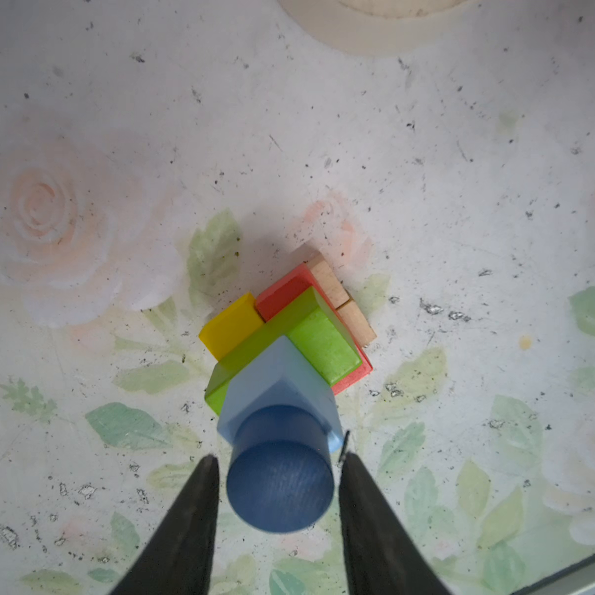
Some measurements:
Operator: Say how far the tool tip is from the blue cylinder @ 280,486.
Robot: around 3 mm
